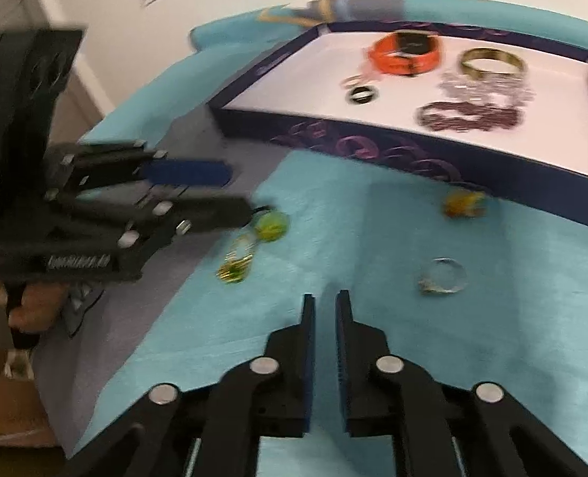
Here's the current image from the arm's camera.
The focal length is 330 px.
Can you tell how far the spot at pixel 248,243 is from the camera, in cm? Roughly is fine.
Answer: 18 cm
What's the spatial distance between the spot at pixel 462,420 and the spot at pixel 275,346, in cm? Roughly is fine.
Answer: 6 cm
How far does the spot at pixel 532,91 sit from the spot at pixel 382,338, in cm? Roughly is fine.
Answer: 23 cm
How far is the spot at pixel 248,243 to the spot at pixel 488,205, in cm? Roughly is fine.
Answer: 13 cm
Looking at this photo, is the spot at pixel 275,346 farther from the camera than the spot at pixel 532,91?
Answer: nope
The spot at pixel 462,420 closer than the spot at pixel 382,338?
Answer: yep
